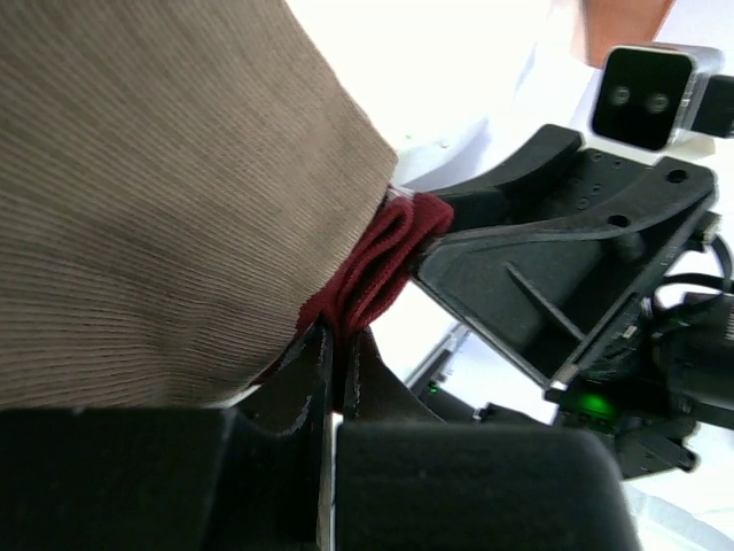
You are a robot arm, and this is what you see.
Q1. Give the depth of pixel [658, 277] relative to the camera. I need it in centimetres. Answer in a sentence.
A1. Pixel [658, 277] sits 17.2 centimetres from the camera.

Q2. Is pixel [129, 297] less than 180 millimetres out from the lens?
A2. yes

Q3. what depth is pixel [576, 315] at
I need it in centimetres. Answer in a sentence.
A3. From where the picture was taken, pixel [576, 315] is about 16.7 centimetres away.

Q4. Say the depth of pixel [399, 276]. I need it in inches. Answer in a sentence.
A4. Measured from the camera, pixel [399, 276] is 5.5 inches away.

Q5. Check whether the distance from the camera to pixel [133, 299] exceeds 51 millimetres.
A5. yes

